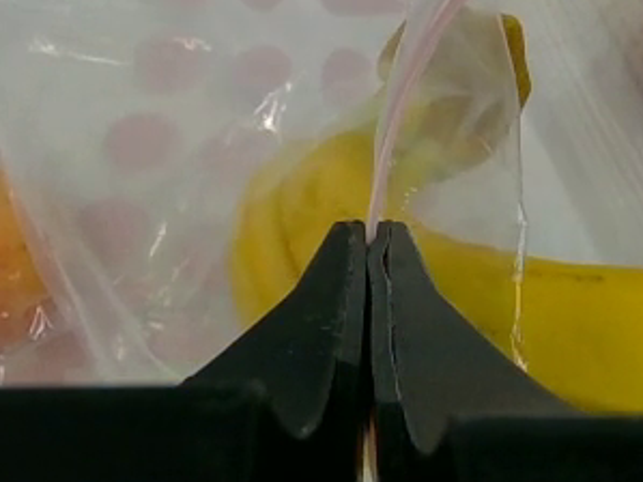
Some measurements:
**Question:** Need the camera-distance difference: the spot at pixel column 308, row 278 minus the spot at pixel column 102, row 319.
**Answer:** -19.6 cm

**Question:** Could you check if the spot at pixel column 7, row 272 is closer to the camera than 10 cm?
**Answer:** Nope

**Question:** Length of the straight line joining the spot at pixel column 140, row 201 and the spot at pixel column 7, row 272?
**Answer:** 5.8 cm

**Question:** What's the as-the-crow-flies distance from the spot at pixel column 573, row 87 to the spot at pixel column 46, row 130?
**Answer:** 25.4 cm

